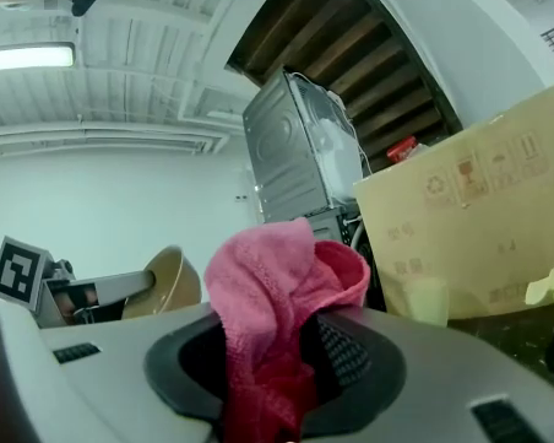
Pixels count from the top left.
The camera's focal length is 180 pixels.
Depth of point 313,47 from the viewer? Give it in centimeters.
About 115.6 centimeters.
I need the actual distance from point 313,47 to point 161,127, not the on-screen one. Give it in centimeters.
About 178.0 centimeters.
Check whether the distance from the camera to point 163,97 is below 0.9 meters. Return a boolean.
False
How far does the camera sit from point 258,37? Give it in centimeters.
About 117.3 centimeters.
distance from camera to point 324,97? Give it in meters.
About 0.970 meters.
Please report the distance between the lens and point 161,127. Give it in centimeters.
About 173.9 centimeters.
